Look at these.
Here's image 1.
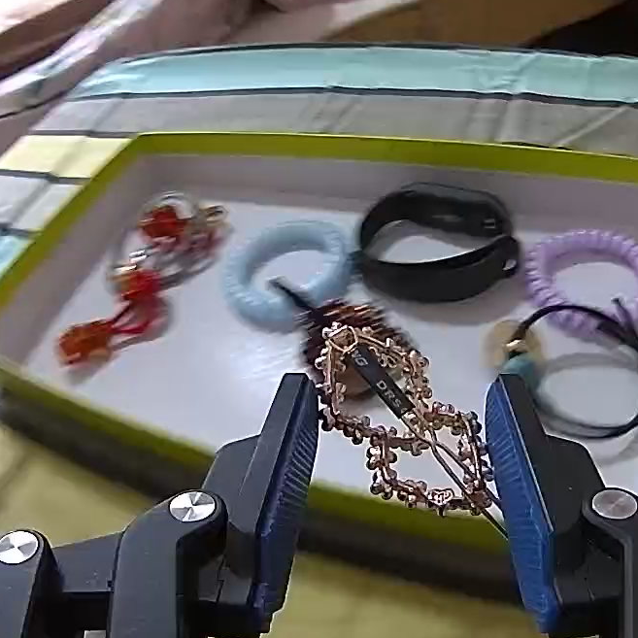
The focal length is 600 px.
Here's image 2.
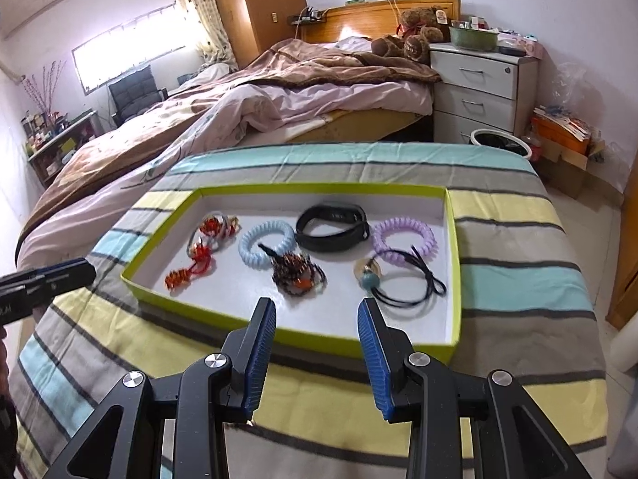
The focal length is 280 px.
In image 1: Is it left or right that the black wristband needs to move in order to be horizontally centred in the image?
left

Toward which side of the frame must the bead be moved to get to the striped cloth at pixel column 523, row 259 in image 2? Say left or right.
right

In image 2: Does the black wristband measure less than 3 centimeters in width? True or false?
false

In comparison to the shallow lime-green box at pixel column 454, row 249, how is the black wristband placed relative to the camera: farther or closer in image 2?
farther

